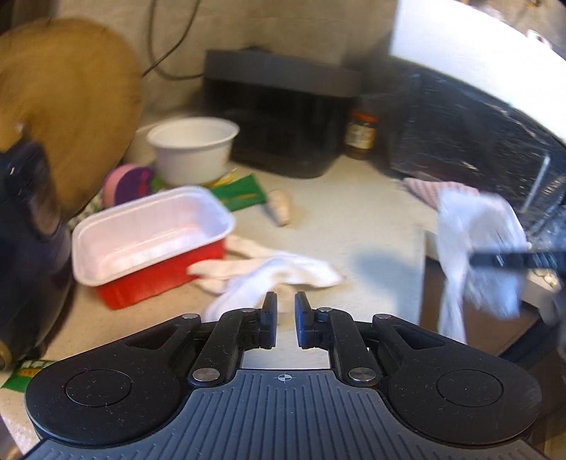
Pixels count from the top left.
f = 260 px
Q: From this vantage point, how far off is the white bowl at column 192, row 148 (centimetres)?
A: ~33.2 cm
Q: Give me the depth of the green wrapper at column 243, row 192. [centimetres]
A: ~39.0 cm
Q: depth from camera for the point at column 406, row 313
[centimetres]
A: ~26.7 cm
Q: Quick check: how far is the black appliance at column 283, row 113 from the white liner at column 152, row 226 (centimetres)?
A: ~27.9 cm
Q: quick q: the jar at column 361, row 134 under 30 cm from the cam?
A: no
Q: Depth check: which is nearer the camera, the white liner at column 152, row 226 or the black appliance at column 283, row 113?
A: the white liner
